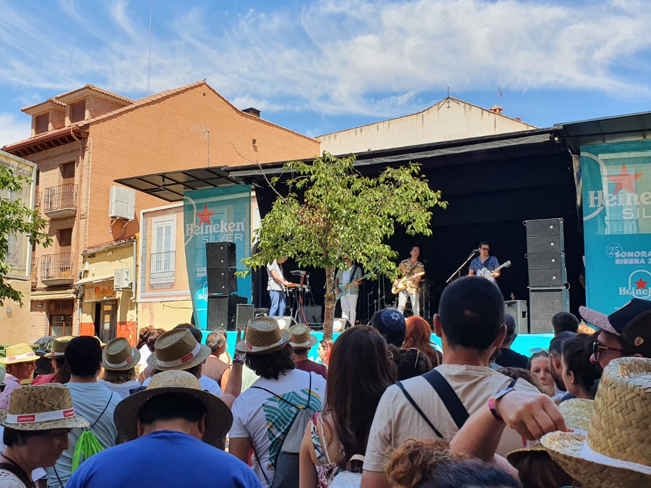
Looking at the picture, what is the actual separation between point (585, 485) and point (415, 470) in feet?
1.04

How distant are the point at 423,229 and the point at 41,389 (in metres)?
10.3

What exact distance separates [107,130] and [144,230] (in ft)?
18.6

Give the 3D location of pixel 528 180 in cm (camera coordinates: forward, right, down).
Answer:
(1338, 451, -140)

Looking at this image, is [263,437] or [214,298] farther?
[214,298]

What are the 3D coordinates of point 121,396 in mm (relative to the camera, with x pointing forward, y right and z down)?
(3510, -1199, 899)

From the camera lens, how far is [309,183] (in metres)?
15.1

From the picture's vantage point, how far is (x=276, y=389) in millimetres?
3084

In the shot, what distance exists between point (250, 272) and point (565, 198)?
7.33 metres

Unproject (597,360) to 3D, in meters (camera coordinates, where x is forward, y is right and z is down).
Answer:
(2.43, 1.11, 0.47)

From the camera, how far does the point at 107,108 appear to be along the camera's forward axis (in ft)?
90.6

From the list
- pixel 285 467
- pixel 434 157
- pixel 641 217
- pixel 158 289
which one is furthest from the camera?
pixel 158 289

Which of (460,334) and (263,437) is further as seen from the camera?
(263,437)

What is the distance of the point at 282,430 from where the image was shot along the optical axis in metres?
2.93

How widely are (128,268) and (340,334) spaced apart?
2105 centimetres

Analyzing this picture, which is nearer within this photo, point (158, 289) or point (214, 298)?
point (214, 298)

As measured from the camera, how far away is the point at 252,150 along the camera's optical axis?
94.2 feet

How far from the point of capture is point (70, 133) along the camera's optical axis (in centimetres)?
2443

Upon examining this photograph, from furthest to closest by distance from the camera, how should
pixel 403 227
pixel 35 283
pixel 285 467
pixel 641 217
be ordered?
pixel 35 283, pixel 403 227, pixel 641 217, pixel 285 467

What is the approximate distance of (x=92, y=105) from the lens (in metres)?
27.0

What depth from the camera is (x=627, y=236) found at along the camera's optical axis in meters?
10.8

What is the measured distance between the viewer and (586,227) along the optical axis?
11.1m

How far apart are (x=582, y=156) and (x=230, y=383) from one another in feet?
31.2
